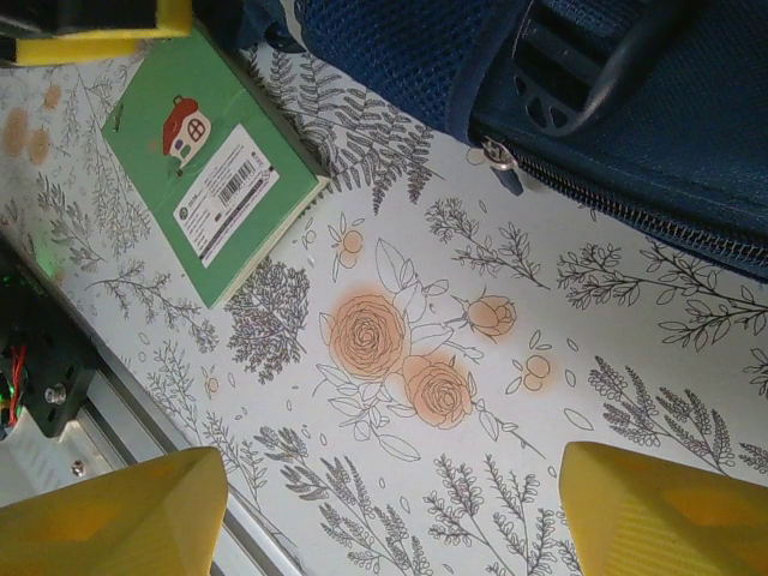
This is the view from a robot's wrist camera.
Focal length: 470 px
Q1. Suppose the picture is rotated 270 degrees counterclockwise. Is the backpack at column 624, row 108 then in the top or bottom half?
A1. Bottom

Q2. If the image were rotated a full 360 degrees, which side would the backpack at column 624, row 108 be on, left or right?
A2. Right

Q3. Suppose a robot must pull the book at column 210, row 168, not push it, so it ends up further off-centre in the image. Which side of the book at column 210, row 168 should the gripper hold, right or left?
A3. Left

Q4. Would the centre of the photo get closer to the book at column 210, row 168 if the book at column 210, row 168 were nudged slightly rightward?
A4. Yes

